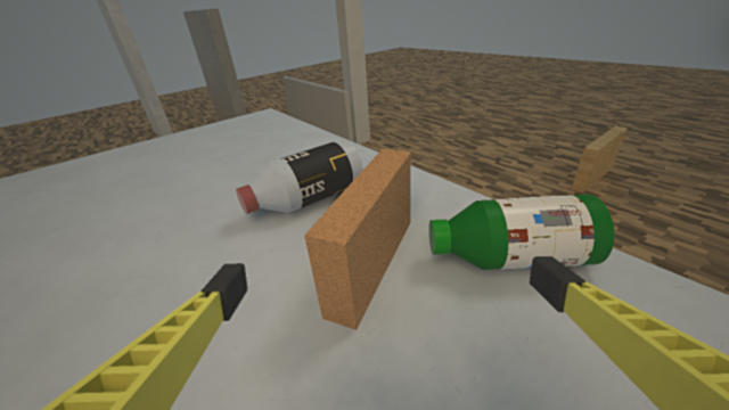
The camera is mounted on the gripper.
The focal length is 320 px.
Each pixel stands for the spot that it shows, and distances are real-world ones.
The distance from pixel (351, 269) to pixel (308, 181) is 16.6 cm.
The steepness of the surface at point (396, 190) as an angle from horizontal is 90 deg.
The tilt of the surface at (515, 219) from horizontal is 30 deg.
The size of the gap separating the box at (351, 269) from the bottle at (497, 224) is 2.8 cm.
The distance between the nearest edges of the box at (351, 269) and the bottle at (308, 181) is 6.2 cm.
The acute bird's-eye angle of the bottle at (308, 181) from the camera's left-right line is 36 deg.
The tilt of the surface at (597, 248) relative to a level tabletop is 83 deg.
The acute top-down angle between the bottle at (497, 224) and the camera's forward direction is 87 deg.
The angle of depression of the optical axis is 33 deg.
